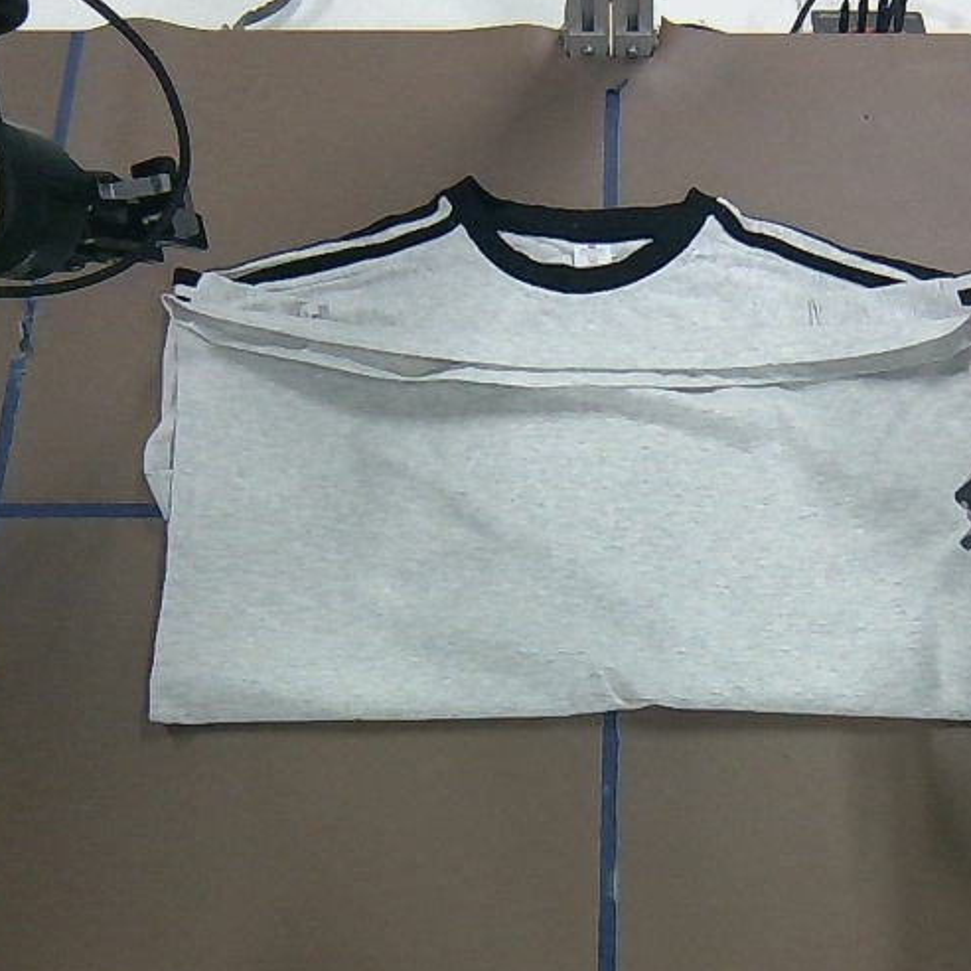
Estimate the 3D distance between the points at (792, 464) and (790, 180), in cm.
23.5
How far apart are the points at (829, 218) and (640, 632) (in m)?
0.351
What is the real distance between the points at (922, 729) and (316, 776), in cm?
37.1
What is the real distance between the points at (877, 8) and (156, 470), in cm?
70.2
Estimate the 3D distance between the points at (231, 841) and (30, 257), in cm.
34.0
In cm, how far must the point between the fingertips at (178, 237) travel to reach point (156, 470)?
14.8
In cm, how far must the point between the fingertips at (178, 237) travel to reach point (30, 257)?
15.9
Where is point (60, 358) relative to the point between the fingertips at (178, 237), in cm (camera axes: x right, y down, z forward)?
-11.8, 4.5, 11.3
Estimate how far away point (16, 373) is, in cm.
93.2
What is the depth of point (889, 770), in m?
0.840
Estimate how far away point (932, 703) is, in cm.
84.8
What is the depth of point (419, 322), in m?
0.931
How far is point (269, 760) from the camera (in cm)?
83.7
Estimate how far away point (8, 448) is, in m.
0.910
